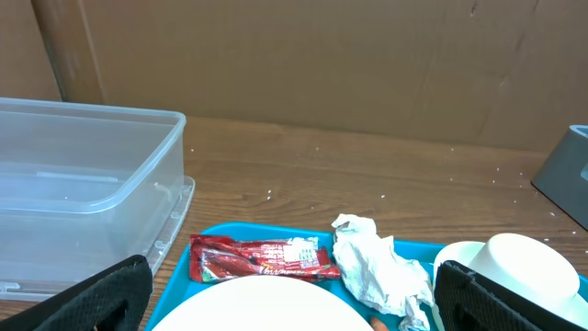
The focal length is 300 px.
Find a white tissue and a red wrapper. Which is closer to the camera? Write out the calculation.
White tissue: pixel (387, 280), depth: about 24.6 cm
Red wrapper: pixel (225, 258), depth: about 28.0 cm
Comparison: 24.6 < 28.0
Answer: white tissue
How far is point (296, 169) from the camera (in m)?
0.472
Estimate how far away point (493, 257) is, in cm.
21.7
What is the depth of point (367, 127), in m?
0.610
